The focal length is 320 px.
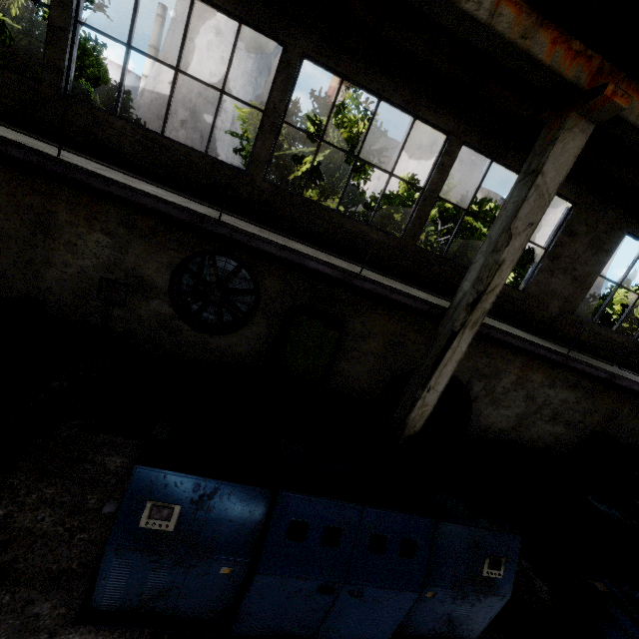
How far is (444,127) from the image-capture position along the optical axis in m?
7.43

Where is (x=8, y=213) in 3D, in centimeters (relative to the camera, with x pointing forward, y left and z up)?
(684, 666, 228)

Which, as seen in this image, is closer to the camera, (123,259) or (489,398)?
(123,259)

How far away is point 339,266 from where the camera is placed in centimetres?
570

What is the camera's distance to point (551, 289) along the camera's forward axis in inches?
365

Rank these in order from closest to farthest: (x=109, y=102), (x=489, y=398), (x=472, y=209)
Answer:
1. (x=489, y=398)
2. (x=109, y=102)
3. (x=472, y=209)

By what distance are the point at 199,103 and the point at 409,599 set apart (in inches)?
2967

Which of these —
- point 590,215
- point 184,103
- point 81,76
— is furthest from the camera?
point 184,103

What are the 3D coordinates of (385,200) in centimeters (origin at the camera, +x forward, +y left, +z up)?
(1688, -351, 630)

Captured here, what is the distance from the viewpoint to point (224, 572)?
3453 millimetres

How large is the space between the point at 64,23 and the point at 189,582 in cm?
932

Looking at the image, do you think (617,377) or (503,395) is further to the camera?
(503,395)

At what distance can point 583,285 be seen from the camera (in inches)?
369

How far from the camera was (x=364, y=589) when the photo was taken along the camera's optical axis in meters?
3.73

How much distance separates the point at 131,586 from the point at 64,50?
348 inches

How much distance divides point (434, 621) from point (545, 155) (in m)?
7.03

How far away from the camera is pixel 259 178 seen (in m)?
7.27

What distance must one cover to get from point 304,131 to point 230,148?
66.9m

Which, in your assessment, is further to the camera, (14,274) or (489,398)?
(489,398)

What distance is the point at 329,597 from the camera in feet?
12.1

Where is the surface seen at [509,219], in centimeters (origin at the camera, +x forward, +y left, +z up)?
(537, -320, 169)

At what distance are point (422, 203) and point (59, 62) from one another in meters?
8.03

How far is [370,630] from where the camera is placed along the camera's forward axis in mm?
4023
